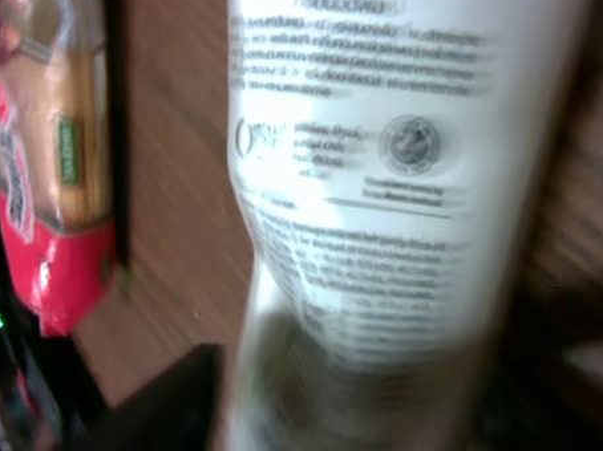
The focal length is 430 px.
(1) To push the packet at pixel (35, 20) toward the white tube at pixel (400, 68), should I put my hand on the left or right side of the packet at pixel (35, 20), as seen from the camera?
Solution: Left
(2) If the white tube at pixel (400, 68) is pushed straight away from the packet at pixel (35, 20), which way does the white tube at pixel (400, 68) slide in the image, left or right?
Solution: Right
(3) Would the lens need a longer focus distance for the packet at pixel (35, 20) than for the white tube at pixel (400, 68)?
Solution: Yes
